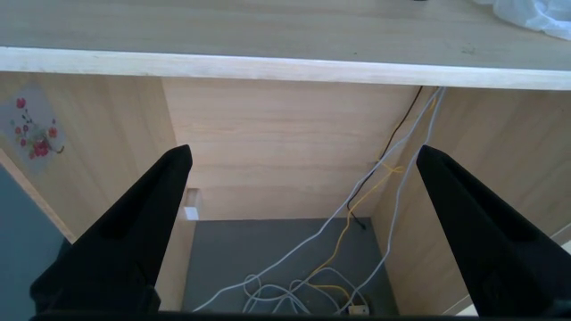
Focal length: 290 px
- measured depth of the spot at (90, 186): 17 inches
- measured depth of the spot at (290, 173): 40 inches
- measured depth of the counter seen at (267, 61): 9 inches
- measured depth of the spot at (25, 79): 12 inches
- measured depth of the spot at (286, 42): 10 inches
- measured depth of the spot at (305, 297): 41 inches
